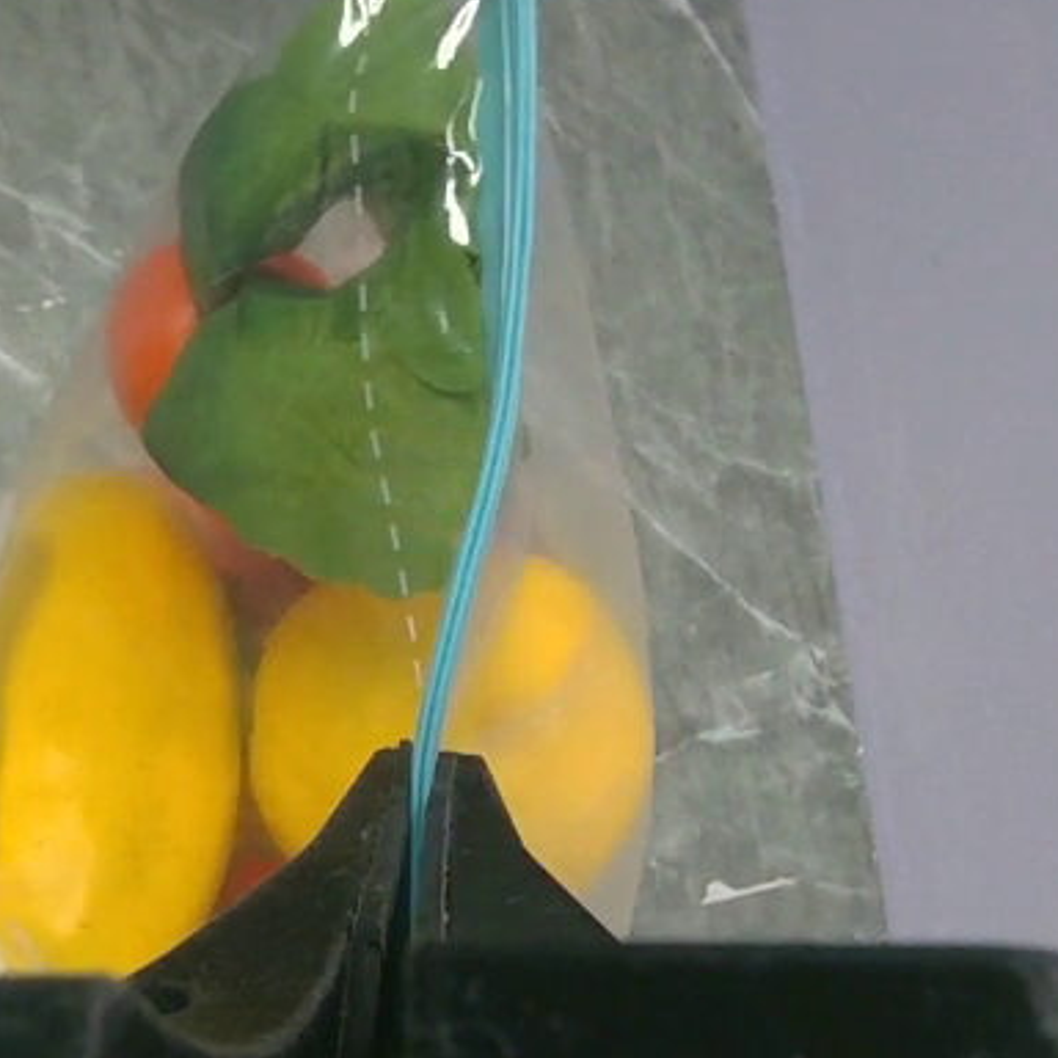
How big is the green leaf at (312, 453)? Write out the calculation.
Real size ≈ 4.2 cm
Opposite edges: (278, 556), (375, 266)
Apparent size = √((375 - 278)² + (556 - 266)²) = 306 px
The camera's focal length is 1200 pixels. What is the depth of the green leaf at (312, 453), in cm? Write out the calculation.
Depth = focal length × real size / apparent size = 1200 × 4.2 / 306 = 16.5 cm
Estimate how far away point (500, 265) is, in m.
0.14
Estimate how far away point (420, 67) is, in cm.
14.0
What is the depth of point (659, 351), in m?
0.47
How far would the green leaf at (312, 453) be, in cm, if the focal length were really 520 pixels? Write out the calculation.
Depth = focal length × real size / apparent size = 520 × 4.2 / 306 = 7.1 cm
